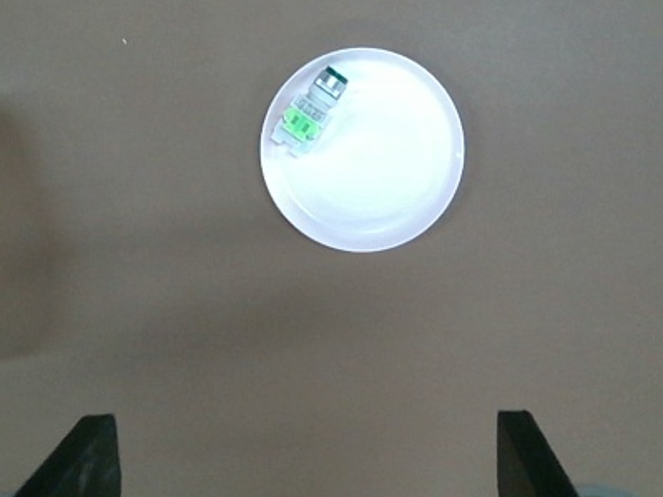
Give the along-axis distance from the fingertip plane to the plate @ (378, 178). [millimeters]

approx. 438 millimeters

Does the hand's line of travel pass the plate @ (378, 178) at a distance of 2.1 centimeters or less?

no

